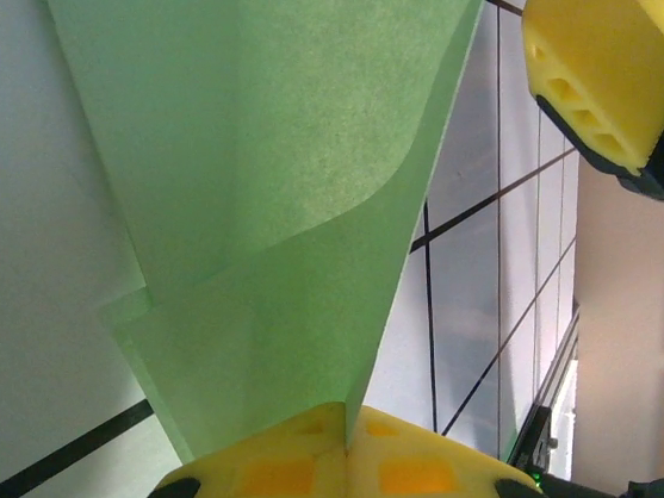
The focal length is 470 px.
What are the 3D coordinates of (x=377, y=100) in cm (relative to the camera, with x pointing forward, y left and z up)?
(10.5, -1.0, 3.3)

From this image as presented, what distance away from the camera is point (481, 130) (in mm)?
236

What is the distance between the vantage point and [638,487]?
1.049ft

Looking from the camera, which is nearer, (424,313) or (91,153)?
(91,153)

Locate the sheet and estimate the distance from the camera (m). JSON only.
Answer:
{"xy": [277, 184], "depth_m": 0.104}

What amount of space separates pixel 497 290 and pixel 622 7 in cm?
18.2

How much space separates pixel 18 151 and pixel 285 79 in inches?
2.09

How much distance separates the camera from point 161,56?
8.7 centimetres

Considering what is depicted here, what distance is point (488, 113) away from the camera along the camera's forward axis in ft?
0.80

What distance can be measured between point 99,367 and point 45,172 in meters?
0.03

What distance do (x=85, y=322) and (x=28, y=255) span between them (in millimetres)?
15

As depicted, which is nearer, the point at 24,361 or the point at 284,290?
the point at 24,361

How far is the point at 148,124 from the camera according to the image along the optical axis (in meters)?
0.09

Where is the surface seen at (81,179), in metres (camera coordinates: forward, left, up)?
(0.078, 0.041, 0.012)

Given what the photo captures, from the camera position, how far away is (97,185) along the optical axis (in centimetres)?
8.0

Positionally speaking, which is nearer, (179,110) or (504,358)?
(179,110)

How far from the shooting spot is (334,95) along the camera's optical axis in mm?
104

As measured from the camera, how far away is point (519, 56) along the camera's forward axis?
0.28 m
